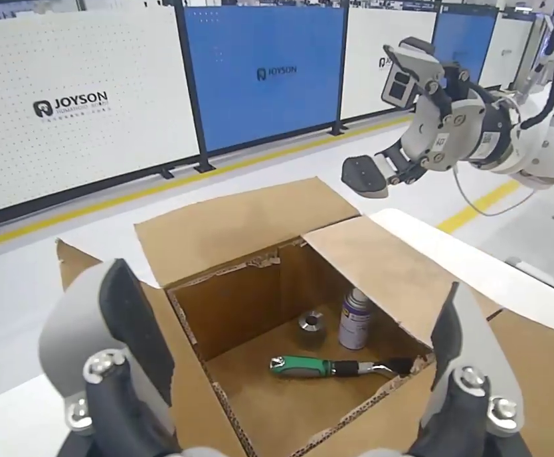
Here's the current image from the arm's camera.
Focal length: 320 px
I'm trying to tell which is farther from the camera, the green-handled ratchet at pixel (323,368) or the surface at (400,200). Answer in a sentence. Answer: Comparing the green-handled ratchet at pixel (323,368) with the surface at (400,200), the object at greater depth is the surface at (400,200).
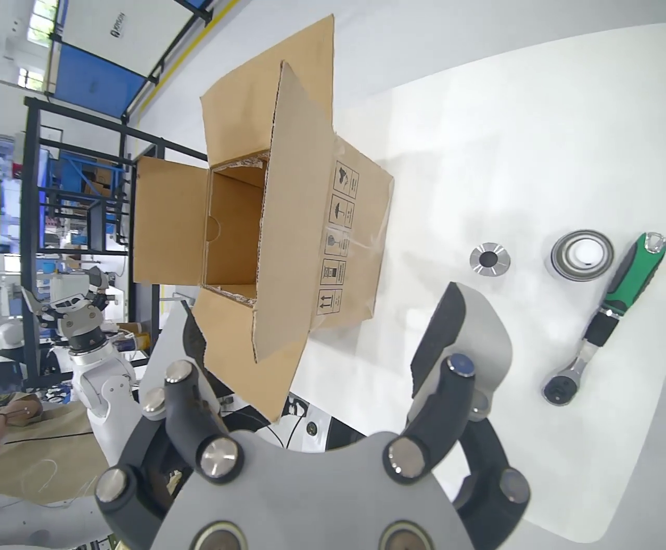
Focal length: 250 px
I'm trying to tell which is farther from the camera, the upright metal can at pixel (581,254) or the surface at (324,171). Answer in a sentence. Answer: Comparing the upright metal can at pixel (581,254) with the surface at (324,171), the object at greater depth is the surface at (324,171).
